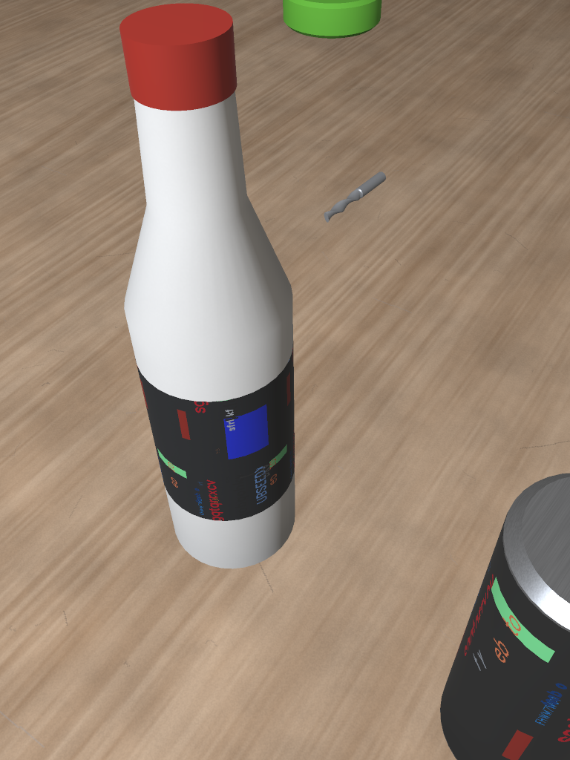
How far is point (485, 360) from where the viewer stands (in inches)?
16.95

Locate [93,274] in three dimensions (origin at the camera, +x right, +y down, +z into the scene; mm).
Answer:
(-131, -72, 495)

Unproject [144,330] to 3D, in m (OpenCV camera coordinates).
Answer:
(-0.047, -0.017, 0.243)

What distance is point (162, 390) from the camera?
0.847ft

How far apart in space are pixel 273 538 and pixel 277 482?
39 millimetres

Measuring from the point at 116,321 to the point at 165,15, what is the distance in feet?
0.923

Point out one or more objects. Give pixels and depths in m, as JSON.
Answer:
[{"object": "bottle", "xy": [208, 297], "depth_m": 0.230}]

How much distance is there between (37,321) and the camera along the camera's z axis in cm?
46.2

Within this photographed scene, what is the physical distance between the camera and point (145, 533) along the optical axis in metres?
0.351

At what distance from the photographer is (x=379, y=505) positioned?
360mm

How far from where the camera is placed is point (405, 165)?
58.8cm

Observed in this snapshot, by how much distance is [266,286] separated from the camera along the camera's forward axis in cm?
24.0

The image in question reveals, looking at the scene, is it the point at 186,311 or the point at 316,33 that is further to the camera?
the point at 316,33

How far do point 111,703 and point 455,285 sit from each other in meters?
0.325

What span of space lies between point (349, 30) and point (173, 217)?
0.646 m

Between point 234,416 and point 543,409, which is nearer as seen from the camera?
point 234,416

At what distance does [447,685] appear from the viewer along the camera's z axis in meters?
0.276

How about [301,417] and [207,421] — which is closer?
[207,421]
